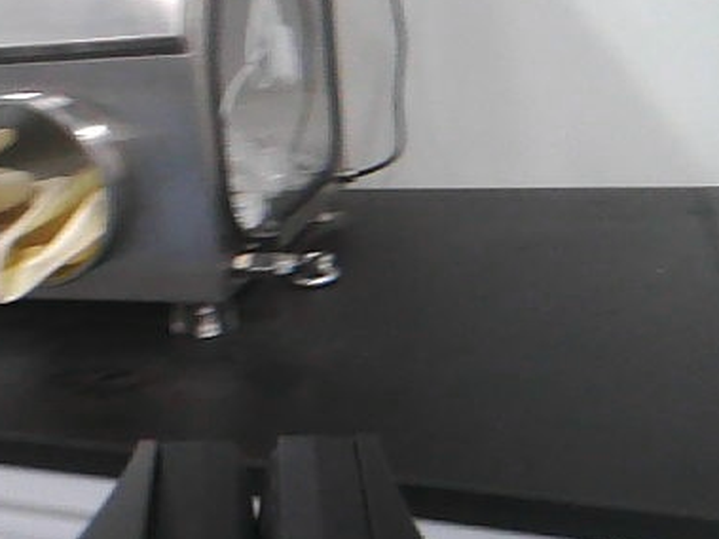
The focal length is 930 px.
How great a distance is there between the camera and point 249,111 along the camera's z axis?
0.895m

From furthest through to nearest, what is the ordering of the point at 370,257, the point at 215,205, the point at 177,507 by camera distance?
the point at 370,257
the point at 215,205
the point at 177,507

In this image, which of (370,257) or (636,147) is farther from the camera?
(636,147)

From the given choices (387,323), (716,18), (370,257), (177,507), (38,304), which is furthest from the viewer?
(716,18)

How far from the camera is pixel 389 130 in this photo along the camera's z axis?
1199 millimetres

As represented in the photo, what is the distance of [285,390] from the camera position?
64.1 cm

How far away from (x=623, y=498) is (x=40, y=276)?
425 millimetres

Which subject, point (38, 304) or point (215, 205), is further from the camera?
point (38, 304)

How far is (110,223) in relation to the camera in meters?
0.683

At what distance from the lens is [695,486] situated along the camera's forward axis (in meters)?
0.506

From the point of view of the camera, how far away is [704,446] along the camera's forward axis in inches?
21.41

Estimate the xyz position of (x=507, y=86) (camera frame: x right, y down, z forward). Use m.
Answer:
(0.176, -0.220, 1.150)

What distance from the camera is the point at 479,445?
556 millimetres

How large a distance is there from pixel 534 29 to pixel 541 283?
42.4cm

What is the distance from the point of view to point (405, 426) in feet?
1.910

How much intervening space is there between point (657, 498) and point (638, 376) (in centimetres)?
14.7

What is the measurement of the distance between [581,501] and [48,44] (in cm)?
46.6

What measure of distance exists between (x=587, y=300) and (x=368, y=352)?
193 mm

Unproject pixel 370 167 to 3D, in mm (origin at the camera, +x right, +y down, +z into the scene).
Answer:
(14, -131, 1218)

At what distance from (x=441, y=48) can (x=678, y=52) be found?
0.262 m

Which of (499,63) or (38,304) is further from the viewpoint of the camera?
(499,63)

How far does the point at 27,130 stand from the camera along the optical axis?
0.690 metres

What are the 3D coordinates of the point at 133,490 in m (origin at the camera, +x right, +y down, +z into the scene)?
(-0.025, 0.025, 0.104)
